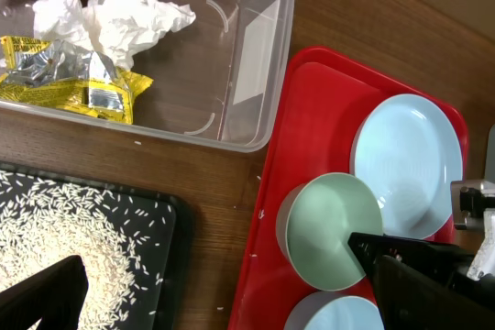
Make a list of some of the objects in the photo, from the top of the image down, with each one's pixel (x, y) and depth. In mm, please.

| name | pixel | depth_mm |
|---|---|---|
| crumpled white tissue | [118, 29] | 235 |
| red tray | [326, 95] | 355 |
| light blue plate | [407, 150] | 392 |

